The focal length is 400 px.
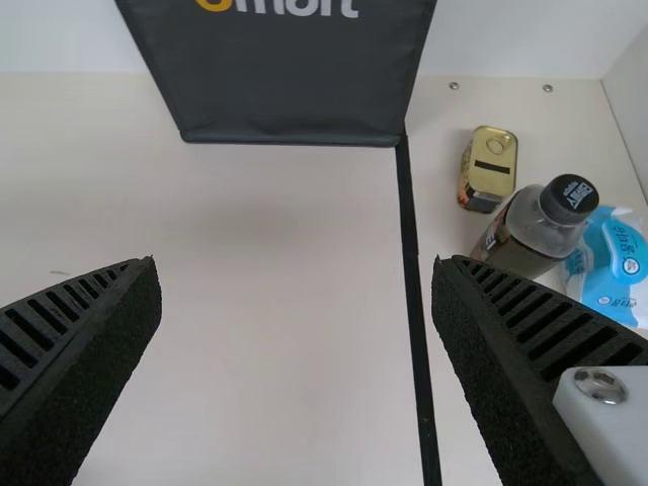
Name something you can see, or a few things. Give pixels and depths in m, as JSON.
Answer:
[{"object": "blue-and-white packet", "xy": [618, 263], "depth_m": 0.404}]

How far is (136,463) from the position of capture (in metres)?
0.378

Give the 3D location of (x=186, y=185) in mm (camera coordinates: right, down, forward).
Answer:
(-176, -73, 507)

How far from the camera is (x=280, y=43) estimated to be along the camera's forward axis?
1.309ft

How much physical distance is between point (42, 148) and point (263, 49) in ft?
1.141

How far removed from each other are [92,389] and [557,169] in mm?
589

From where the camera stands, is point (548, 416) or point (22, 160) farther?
point (22, 160)

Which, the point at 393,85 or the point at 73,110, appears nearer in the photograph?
the point at 393,85

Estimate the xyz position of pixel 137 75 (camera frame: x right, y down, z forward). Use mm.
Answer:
(-279, -248, 585)

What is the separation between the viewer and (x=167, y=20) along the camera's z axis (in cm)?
37.8

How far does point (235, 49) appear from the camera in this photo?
406 millimetres

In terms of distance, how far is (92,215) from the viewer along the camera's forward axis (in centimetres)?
48.8

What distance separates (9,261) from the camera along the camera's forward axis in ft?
1.512

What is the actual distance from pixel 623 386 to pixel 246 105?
0.479 meters

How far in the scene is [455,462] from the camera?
0.383m

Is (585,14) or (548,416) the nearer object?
(548,416)

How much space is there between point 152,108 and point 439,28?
41.0cm

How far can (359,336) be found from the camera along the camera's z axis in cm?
43.2
